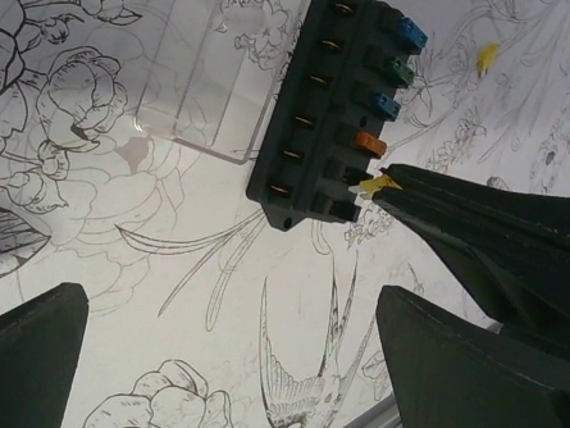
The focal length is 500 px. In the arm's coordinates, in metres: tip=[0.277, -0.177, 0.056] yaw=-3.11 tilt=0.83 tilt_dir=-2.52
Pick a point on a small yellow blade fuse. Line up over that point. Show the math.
Small yellow blade fuse: at (487, 55)
Where the gripper would land: (124, 237)
Error right in the picture ≈ 0.279 m
Error up in the picture ≈ 0.042 m
Picture right, in the arm's axes = (cos(yaw), sin(yaw)) = (cos(-3.11), sin(-3.11)) = (-1.000, -0.032)
Picture up, in the arm's axes = (-sin(yaw), cos(yaw)) = (0.032, -1.000)
Move = error right × picture right + error up × picture up = 0.279 × (-1.000, -0.032) + 0.042 × (0.032, -1.000) = (-0.278, -0.051) m
New position = tip + move = (0.277, -0.177) + (-0.278, -0.051) = (-0.001, -0.228) m
Length of the move = √((-0.278)² + (-0.051)²) = 0.283 m
Lined up before moving (within 0.02 m)? 0.283 ≥ 0.02, so no
